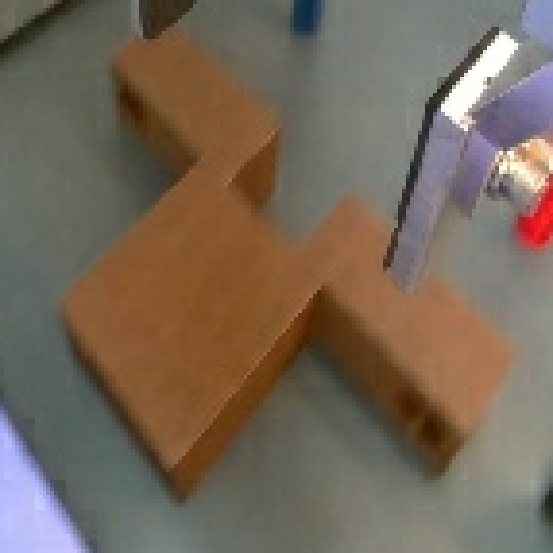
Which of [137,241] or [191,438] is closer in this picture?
[191,438]

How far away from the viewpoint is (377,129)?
0.28 metres

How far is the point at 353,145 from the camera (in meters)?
0.28

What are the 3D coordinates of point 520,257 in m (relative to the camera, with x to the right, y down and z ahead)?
(0.102, -0.006, 0.261)

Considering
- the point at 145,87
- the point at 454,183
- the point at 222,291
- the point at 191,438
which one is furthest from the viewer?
the point at 145,87

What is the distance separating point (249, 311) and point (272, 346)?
1.2 centimetres

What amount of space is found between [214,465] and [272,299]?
4.9 cm

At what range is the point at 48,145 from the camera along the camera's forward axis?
0.876 ft

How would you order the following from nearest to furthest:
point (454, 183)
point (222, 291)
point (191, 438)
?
1. point (454, 183)
2. point (191, 438)
3. point (222, 291)

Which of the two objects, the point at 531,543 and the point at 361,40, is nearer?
the point at 531,543

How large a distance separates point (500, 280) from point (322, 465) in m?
0.10

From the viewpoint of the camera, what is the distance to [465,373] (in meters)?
0.20

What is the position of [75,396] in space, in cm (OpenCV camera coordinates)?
(-7.4, 3.3, 22.0)

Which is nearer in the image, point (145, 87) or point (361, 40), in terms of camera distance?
point (145, 87)

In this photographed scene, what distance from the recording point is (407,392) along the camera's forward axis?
0.21 m

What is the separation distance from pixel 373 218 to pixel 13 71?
184mm

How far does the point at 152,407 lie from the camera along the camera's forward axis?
0.19 meters

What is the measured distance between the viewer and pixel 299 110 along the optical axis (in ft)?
0.94

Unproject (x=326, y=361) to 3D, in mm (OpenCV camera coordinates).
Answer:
(19, 24, 234)

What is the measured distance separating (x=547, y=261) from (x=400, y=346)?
3.72 inches

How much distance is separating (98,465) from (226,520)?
4.7cm

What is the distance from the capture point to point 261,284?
0.21 meters

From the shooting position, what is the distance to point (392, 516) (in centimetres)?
21.2
